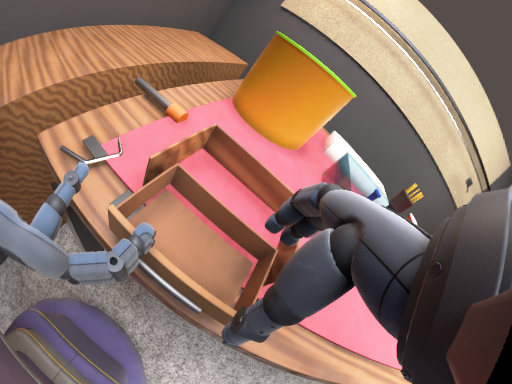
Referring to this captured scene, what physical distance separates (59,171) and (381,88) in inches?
74.68

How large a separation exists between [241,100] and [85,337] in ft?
3.02

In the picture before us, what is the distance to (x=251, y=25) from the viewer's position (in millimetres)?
1348

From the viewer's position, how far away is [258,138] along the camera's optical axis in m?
0.55

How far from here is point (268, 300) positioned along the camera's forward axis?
0.08 metres

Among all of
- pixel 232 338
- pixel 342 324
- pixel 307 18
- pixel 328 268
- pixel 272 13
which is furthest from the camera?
pixel 272 13

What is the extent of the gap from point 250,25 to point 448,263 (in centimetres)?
201.7

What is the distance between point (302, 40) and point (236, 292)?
180.3 cm

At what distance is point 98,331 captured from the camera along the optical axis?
40.6cm

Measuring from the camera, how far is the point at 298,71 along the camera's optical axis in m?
0.42

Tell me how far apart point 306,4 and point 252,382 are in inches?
102.88

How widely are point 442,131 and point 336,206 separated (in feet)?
6.57

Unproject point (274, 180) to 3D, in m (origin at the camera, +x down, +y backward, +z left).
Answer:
(-0.019, -0.334, -0.031)

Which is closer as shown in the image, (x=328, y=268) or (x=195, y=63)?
(x=328, y=268)

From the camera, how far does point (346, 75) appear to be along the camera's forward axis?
132.7 cm

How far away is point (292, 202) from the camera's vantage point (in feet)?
0.50

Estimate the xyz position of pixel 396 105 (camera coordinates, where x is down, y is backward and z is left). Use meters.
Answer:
(-0.731, -1.272, -1.187)

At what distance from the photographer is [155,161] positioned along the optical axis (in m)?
0.22

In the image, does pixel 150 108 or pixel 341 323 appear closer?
pixel 341 323

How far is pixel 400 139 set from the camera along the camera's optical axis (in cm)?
139.9

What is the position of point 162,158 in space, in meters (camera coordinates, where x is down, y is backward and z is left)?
(-0.043, -0.233, 0.120)

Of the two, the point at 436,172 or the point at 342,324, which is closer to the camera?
the point at 342,324

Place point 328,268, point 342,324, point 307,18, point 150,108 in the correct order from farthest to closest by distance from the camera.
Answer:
1. point 307,18
2. point 150,108
3. point 342,324
4. point 328,268
